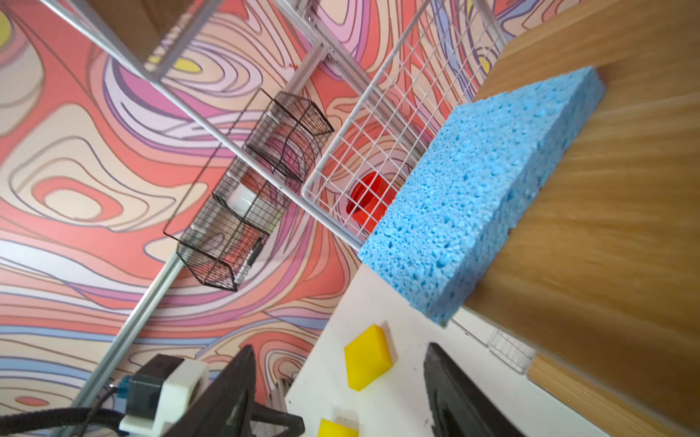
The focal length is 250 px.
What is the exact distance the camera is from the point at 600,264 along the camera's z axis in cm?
7.6

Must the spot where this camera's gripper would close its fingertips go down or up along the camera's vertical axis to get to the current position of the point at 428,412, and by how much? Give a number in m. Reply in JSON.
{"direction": "down", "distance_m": 0.194}

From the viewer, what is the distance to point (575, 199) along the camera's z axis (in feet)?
0.30

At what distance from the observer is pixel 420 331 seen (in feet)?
1.32

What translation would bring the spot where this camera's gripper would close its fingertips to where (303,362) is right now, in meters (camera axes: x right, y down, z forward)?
(-0.091, 0.328, 0.592)

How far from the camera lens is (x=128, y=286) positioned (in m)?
0.52

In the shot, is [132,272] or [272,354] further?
[272,354]

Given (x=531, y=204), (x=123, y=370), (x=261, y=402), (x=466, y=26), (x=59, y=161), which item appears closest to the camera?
(x=531, y=204)

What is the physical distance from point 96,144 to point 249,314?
0.46m

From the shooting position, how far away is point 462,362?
328 millimetres

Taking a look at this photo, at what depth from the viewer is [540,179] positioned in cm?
10.4

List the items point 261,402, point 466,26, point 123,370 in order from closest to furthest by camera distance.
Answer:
1. point 466,26
2. point 123,370
3. point 261,402

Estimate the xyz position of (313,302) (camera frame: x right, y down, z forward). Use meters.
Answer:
(-0.064, 0.218, 0.678)

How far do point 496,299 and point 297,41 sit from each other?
670mm

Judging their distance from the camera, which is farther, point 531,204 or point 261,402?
point 261,402

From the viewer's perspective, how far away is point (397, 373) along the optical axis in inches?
15.61

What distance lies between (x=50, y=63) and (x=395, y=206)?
664 millimetres

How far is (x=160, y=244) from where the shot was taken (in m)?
0.53

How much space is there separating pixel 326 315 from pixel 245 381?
648 mm

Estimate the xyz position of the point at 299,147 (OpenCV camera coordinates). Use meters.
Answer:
(-0.090, -0.161, 0.596)

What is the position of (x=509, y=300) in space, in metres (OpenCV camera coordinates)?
(0.065, 0.029, 0.091)

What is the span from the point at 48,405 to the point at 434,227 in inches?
31.88

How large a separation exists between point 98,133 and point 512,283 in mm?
672

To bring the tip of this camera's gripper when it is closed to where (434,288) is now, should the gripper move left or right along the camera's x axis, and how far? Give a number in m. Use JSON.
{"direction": "right", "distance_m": 0.042}

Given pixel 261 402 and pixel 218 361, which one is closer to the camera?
pixel 218 361

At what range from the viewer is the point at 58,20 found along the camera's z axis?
43.4 centimetres

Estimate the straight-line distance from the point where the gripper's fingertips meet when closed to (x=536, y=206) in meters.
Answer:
0.10
